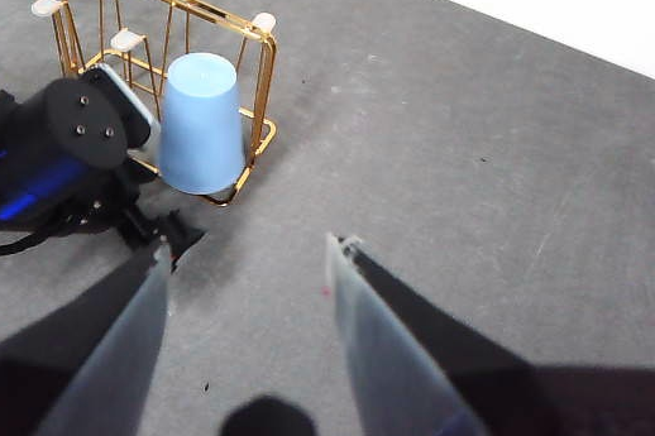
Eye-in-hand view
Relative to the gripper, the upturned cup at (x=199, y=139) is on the left.
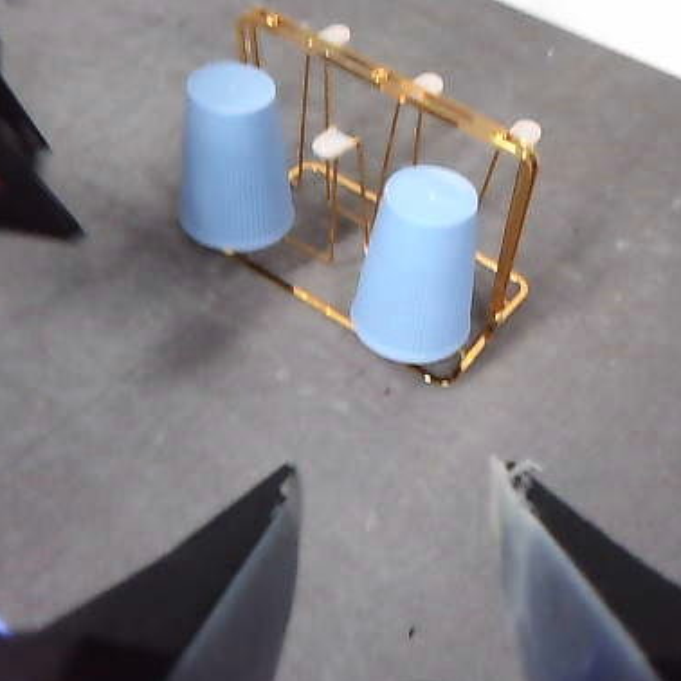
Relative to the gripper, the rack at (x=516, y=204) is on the right.
